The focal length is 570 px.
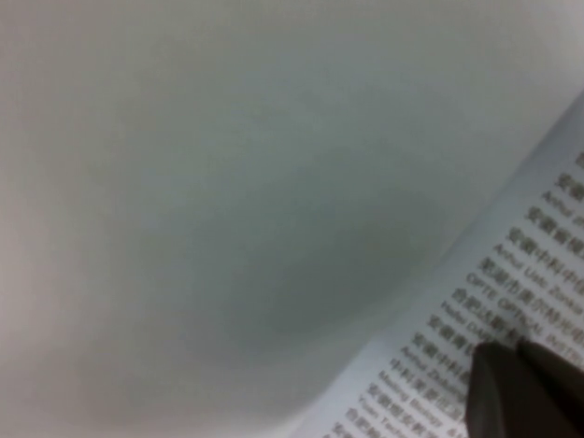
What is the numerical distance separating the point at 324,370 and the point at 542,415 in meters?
0.071

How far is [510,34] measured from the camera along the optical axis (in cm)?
13.2

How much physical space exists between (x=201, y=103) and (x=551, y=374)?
0.112 metres

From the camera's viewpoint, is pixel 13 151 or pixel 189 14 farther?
pixel 13 151

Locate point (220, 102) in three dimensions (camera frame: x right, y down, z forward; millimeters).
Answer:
(-20, -33, 160)

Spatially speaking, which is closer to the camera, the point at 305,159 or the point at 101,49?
the point at 305,159

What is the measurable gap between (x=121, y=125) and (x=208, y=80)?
0.032 meters

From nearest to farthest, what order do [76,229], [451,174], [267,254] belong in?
1. [451,174]
2. [267,254]
3. [76,229]

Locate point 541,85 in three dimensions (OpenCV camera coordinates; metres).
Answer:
(0.055, -0.029, 0.127)

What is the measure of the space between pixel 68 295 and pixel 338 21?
0.399 ft

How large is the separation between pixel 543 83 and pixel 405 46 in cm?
3.3

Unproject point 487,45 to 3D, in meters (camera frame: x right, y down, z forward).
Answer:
(0.045, -0.040, 0.134)

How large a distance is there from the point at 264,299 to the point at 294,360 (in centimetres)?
1.9

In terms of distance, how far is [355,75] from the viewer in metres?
0.144

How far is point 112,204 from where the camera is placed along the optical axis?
176mm

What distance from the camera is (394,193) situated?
0.467 feet

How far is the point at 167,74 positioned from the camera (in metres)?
0.166

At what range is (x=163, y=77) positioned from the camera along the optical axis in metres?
0.166

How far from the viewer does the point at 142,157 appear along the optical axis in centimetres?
17.1

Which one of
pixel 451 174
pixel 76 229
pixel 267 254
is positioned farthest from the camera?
pixel 76 229

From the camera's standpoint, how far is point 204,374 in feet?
0.541

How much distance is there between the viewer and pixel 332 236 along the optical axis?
14.9cm

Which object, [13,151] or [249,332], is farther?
[13,151]
